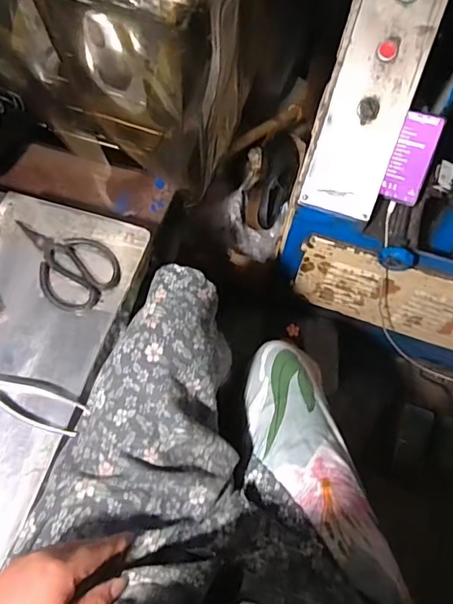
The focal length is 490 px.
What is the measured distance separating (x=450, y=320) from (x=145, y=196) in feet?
2.227

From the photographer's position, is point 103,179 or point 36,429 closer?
point 36,429

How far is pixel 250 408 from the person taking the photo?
0.685 metres

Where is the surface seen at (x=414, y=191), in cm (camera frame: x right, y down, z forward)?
(33.7, -19.9, 85.7)

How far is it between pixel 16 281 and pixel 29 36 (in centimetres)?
32.0

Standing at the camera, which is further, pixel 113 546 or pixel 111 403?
pixel 111 403

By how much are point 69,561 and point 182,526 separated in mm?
141

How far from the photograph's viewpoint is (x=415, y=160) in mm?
848

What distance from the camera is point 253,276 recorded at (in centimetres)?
122.8

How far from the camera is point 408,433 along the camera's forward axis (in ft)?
4.128

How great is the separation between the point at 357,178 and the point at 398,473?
79.0 cm

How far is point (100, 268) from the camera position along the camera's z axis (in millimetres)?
647

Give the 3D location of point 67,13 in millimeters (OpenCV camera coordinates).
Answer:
(-191, -349, 573)

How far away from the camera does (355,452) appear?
4.248 feet

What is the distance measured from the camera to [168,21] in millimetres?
498

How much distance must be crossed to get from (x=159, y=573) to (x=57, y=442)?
0.672 feet

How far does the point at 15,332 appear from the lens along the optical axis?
2.051 ft

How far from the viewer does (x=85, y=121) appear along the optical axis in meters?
0.716

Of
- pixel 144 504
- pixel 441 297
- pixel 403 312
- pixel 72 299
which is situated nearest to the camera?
pixel 144 504

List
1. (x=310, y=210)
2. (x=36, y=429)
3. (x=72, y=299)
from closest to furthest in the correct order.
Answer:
(x=36, y=429) < (x=72, y=299) < (x=310, y=210)

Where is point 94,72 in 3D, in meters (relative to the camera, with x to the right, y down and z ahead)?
(-0.175, -0.308, 0.640)

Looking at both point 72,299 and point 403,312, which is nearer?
point 72,299

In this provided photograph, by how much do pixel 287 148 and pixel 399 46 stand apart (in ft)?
1.309
